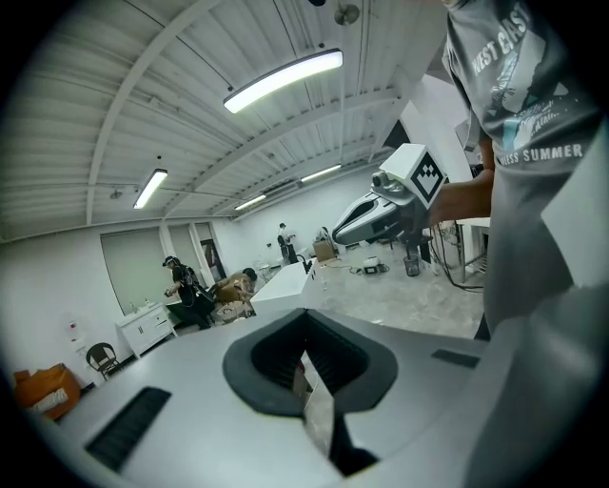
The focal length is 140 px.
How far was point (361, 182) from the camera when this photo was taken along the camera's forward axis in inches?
181.77

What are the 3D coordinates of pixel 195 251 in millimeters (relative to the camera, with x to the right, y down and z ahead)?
(-3394, 333, 3883)

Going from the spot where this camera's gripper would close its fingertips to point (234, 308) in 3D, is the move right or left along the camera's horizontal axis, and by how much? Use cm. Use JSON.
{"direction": "left", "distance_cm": 110.7}

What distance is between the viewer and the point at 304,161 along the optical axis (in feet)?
11.615

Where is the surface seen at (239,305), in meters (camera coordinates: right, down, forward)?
(-1.064, 1.069, 2.136)

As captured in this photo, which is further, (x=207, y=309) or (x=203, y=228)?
(x=203, y=228)

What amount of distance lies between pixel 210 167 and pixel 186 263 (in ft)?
9.494

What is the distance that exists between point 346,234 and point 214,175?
295.2cm

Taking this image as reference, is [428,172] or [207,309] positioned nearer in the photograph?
[428,172]

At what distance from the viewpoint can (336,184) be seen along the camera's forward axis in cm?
480.0

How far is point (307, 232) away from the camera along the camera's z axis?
5.241 meters

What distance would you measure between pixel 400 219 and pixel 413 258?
2.405m

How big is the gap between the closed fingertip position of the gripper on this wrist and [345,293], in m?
2.411

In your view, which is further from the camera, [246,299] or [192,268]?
[192,268]

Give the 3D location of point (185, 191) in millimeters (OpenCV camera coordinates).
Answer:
(-2432, -1012, 2367)

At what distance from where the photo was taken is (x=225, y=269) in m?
4.774

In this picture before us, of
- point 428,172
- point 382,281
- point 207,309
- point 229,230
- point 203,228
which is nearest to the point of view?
point 428,172

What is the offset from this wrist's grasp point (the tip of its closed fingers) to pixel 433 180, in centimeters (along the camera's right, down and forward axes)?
(17.9, -14.0, 4.7)

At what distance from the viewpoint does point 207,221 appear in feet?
14.850

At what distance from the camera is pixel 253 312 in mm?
2478

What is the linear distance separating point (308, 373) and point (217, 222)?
5382 millimetres

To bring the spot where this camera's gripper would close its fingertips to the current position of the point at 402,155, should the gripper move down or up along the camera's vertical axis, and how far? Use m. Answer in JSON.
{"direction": "up", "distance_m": 0.185}

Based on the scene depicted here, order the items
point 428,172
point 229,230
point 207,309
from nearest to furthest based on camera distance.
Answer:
point 428,172 < point 207,309 < point 229,230

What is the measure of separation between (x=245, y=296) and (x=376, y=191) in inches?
106.41

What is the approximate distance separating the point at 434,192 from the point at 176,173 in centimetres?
326.1

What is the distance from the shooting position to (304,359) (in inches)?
48.09

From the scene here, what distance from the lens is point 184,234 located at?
361.6 centimetres
